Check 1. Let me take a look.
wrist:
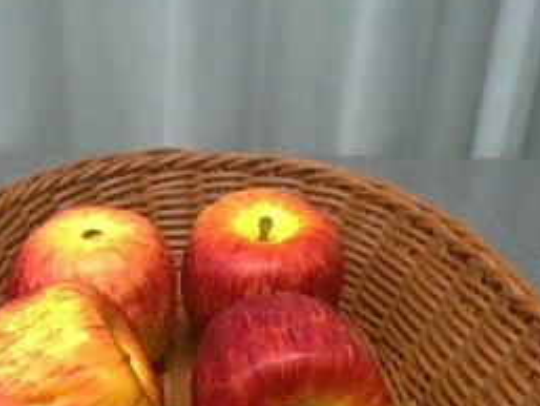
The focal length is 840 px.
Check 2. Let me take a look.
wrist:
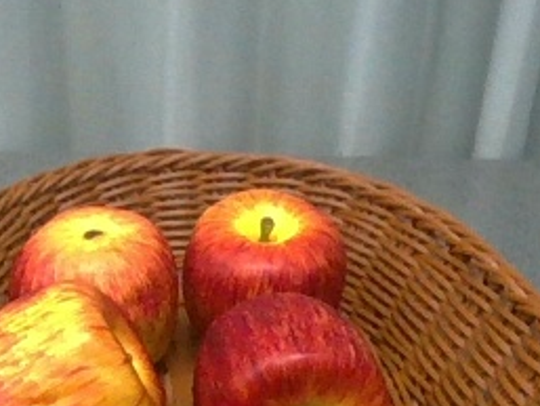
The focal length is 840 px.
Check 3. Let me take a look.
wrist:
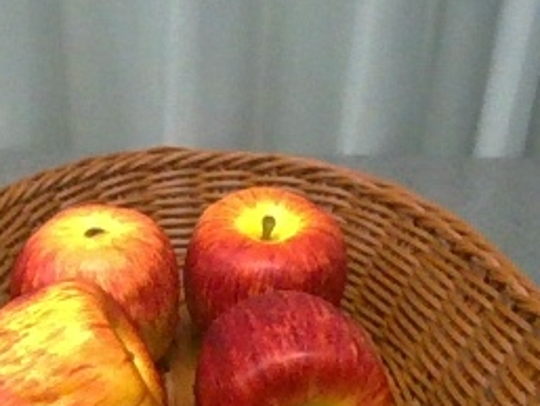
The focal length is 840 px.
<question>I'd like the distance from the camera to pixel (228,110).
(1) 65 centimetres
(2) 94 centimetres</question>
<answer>1</answer>
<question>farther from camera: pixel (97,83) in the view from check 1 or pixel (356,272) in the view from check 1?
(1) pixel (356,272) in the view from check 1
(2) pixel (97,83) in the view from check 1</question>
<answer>2</answer>
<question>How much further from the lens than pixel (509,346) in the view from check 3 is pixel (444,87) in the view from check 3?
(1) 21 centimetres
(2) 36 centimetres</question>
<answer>2</answer>
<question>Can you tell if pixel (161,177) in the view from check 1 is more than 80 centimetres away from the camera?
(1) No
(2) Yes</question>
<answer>1</answer>
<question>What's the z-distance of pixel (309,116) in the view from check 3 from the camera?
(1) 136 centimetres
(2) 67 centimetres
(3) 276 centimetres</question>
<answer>2</answer>
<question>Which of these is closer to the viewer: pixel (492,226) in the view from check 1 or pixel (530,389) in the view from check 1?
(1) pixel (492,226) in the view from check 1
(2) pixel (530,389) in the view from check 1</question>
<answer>2</answer>
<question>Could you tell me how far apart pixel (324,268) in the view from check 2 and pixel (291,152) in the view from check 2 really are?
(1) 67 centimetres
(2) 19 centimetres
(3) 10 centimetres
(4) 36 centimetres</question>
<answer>4</answer>
